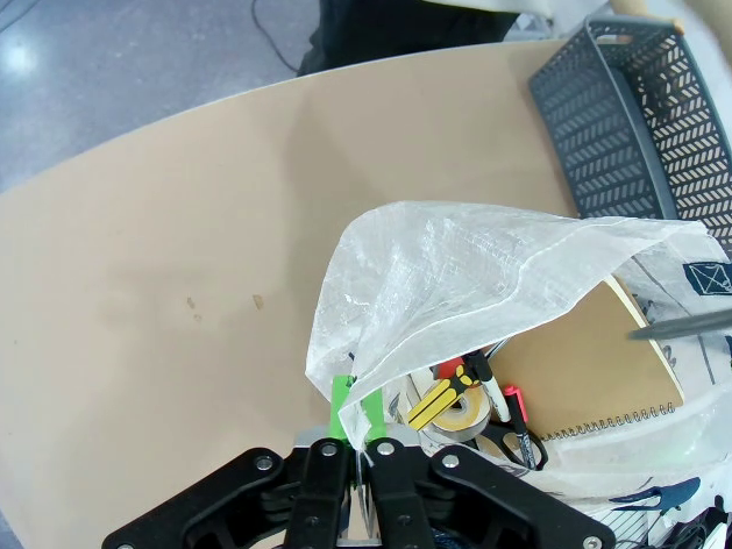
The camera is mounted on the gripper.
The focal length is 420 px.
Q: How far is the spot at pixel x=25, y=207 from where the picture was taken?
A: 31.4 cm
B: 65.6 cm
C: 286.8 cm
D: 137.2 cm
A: A: 31.4 cm
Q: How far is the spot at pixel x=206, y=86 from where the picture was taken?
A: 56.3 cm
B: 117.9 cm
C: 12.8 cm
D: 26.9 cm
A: B: 117.9 cm
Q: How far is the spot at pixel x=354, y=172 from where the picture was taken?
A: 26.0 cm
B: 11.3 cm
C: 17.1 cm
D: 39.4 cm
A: D: 39.4 cm
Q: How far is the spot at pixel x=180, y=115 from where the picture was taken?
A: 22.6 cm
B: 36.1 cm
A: B: 36.1 cm
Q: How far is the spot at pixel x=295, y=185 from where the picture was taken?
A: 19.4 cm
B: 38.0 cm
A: B: 38.0 cm
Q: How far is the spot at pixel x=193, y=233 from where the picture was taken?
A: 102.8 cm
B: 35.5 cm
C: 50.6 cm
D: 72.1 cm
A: B: 35.5 cm
